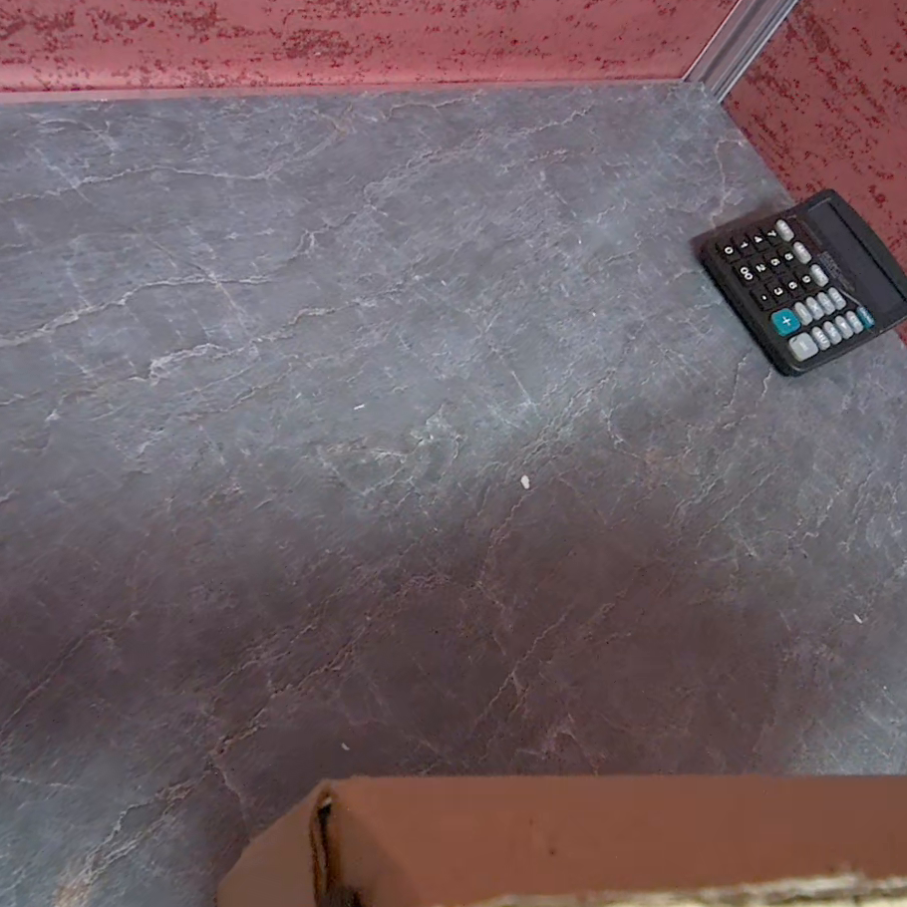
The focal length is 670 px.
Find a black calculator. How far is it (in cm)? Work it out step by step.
Position in the image: (805, 270)
Endpoints: (768, 215), (855, 348)
Size in pixels = √((855 − 768)² + (348 − 215)²) = 159 px
Real size ≈ 11.9 cm
Depth = focal length × real size ÷ size in pixels = 670 × 11.9 ÷ 159 = 50.1 cm
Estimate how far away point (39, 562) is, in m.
0.264
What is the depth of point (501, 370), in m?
0.396
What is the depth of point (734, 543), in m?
0.405
